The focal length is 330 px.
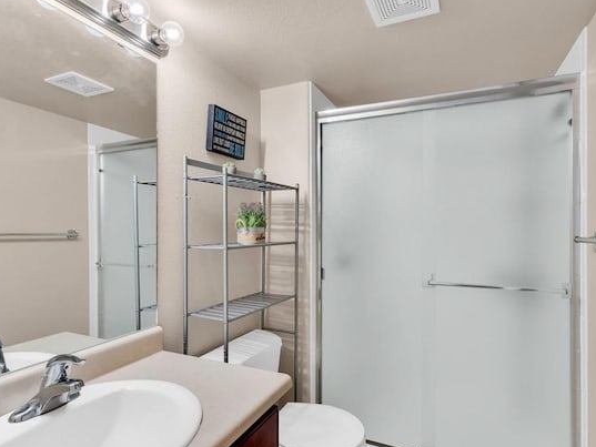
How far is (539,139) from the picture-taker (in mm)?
1536

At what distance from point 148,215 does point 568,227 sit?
6.05 ft

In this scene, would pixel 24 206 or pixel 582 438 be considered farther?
pixel 582 438

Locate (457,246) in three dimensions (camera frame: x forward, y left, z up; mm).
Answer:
(1679, -820, -120)

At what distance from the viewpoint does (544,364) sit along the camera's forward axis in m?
1.52

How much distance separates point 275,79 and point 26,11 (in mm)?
1200

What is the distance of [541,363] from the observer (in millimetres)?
1527

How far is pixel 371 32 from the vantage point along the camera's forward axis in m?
1.48

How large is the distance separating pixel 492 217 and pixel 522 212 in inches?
5.0

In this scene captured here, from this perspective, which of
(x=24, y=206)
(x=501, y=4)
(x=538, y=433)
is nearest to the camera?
(x=24, y=206)

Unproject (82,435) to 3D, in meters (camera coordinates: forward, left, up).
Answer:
(0.84, 0.53, -0.53)

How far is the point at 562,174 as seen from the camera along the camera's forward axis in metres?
1.50

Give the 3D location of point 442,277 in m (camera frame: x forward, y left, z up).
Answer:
(1.71, -0.75, -0.28)

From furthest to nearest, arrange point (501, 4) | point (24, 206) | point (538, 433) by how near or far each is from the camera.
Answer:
point (538, 433) > point (501, 4) > point (24, 206)

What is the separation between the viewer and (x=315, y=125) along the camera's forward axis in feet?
6.63

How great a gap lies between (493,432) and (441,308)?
63 cm

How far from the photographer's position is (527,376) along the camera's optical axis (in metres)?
1.55

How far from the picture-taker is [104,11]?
3.90 feet

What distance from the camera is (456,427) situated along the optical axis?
167 centimetres

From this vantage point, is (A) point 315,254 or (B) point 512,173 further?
(A) point 315,254

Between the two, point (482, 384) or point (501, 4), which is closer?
point (501, 4)

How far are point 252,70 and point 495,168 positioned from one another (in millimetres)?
1380

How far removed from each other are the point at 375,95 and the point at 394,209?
0.85 metres
